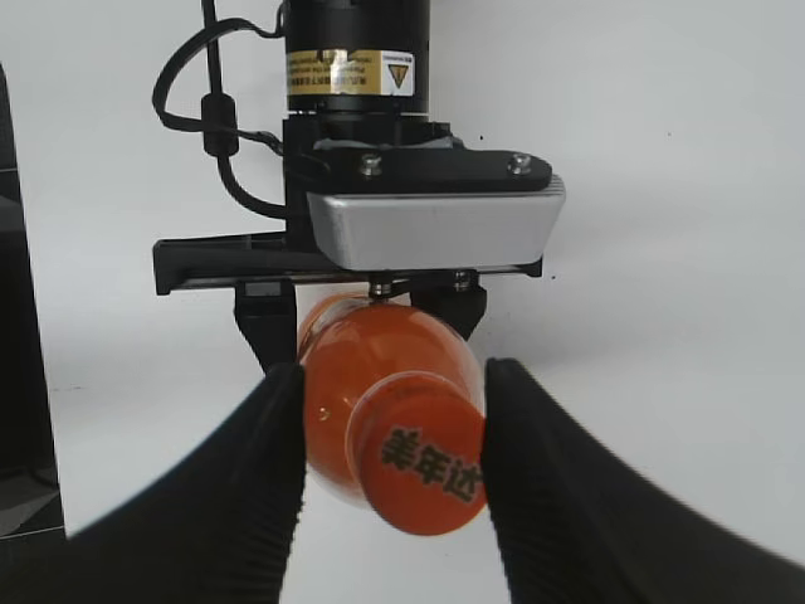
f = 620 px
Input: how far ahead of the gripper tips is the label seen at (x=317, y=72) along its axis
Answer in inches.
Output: 5.2 in or so.
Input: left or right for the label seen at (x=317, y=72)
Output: The label seen at (x=317, y=72)? left.
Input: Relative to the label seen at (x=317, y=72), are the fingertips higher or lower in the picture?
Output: In the picture, the fingertips appear lower than the label seen at (x=317, y=72).
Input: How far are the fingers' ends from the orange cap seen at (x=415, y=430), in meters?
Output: approx 0.007 m
